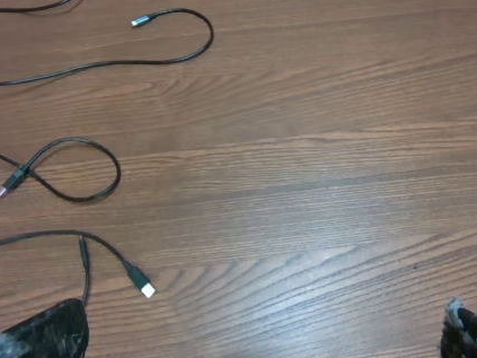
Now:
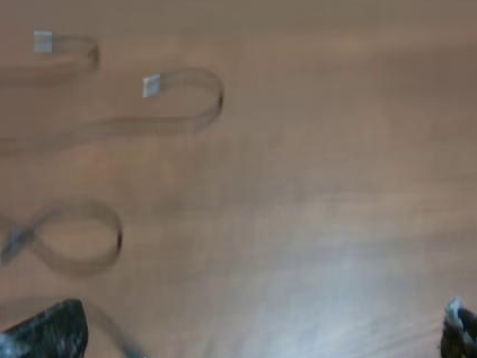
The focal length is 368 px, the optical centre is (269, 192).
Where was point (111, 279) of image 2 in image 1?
[111, 213]
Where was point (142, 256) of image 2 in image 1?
[140, 192]
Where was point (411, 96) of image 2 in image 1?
[400, 34]
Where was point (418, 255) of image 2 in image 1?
[399, 188]
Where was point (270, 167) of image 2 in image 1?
[259, 107]
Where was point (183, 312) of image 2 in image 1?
[180, 241]
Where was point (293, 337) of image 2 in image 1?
[281, 261]
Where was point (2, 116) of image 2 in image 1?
out of view
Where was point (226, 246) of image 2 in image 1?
[218, 182]
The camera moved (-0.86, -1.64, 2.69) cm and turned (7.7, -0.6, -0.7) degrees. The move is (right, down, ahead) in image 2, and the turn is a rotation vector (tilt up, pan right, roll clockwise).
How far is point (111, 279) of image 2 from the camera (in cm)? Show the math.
In image 1: (111, 213)
Lens distortion: small
Without the rotation = (111, 213) rotated by (-7.7, 0.6, 0.7) degrees = (112, 261)
Parallax in y = 261 - 279 = -18 px
Pixels from centre = 261 - 192 = 69 px
Depth = (focal length × move down - pixels from centre × move ahead) / parallax = (368 × (-1.64) - 69 × 2.69) / (-18) = (-603.52 - 185.61) / (-18) = -789.13 / (-18) = 43.8 cm
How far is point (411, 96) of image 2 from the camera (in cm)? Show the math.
In image 1: (400, 34)
Lens distortion: small
Without the rotation = (400, 34) rotated by (-7.7, 0.6, 0.7) degrees = (400, 91)
Parallax in x = 400 - 411 = -11 px
Pixels from centre = 400 - 269 = 131 px
Depth = (focal length × move right - pixels from centre × move ahead) / parallax = (368 × (-0.86) - 131 × 2.69) / (-11) = (-316.48 - 352.39) / (-11) = -668.87 / (-11) = 60.8 cm
